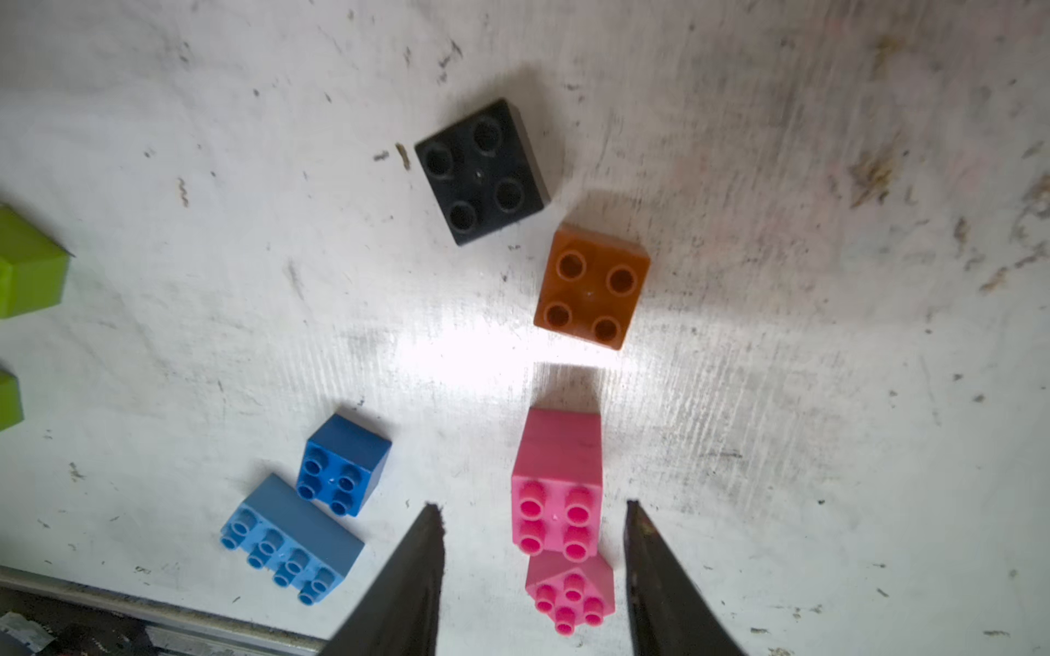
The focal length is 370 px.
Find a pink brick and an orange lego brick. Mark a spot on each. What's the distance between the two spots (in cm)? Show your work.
Pink brick: pixel (555, 479), depth ≈ 12.6 cm
Orange lego brick: pixel (596, 265), depth ≈ 11.8 cm
Offset across the image ≈ 6.8 cm
Depth offset = 12.6 - 11.8 = 0.8 cm
Total distance = √(offset across the image² + depth offset²) = √(6.8² + 0.8²) = 6.8 cm
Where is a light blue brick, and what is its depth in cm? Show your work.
Location: (293, 540)
Edge pixels: (241, 504), (341, 581)
Size in the image = √((341 - 241)² + (581 - 504)²) = 126 px
True size ≈ 6.3 cm
Distance = focal length · true size / size in the image = 370 · 6.3 / 126 = 18.5 cm
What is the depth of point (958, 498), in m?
0.151
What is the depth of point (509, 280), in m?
0.145
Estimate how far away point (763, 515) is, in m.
0.166
